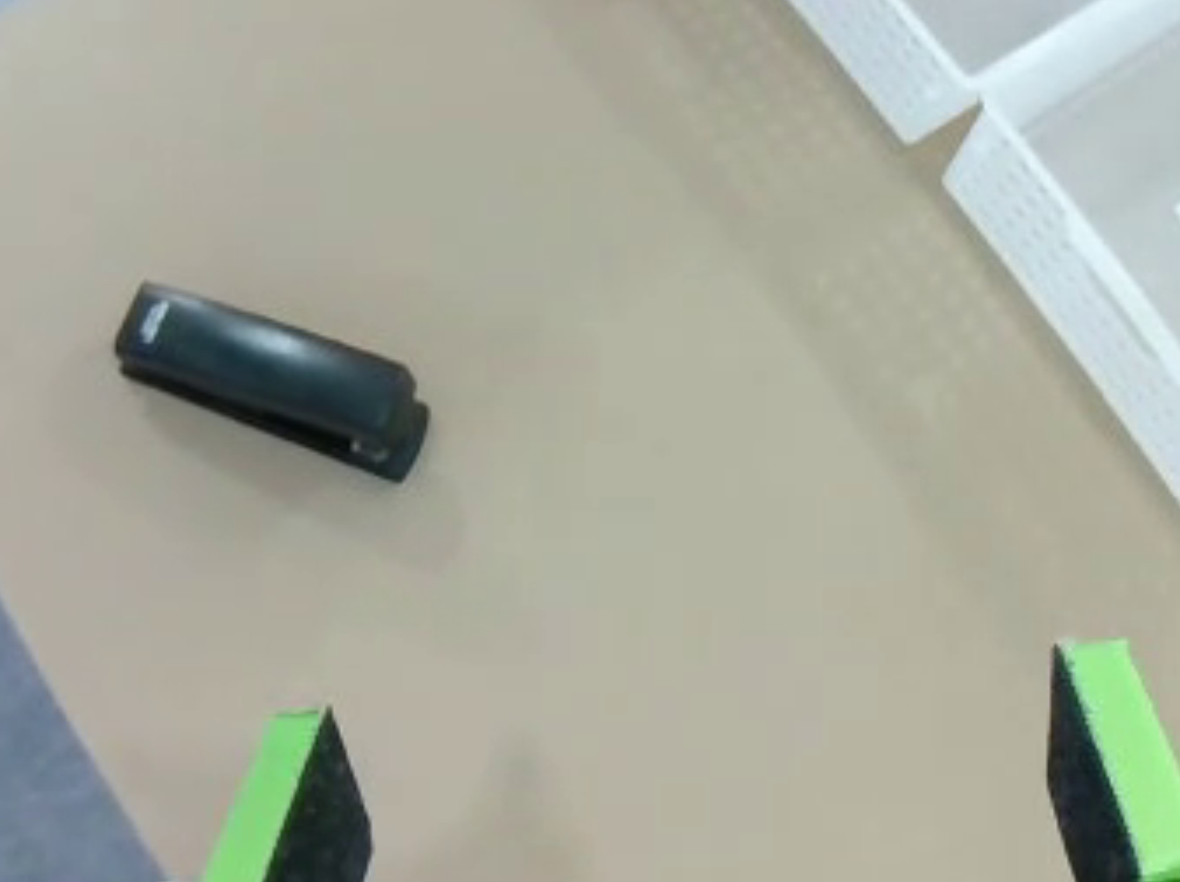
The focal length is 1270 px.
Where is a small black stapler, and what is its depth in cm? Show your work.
Pixel: (344, 400)
Opposite edges: (128, 318), (425, 433)
Span in pixels = √((425 - 128)² + (433 - 318)²) = 318 px
Real span ≈ 11.9 cm
Distance from the camera = focal length · real span / span in pixels = 1270 · 11.9 / 318 = 47.5 cm
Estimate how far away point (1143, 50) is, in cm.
60.8
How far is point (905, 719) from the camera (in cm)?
48.5
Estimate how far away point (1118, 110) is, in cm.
59.6
